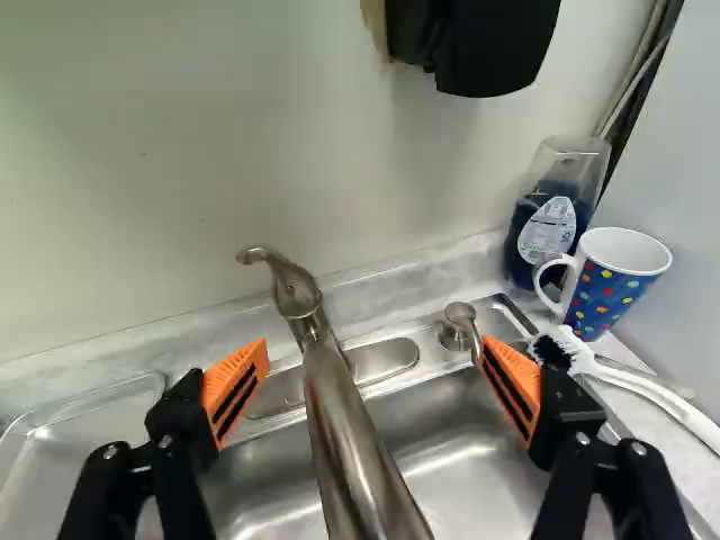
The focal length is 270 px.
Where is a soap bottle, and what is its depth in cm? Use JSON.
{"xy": [541, 226], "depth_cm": 35.6}
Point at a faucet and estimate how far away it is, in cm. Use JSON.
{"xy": [345, 444], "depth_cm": 14.1}
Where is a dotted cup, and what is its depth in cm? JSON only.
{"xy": [612, 295], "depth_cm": 30.8}
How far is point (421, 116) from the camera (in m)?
0.298
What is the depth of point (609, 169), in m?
0.352
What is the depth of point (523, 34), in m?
0.187
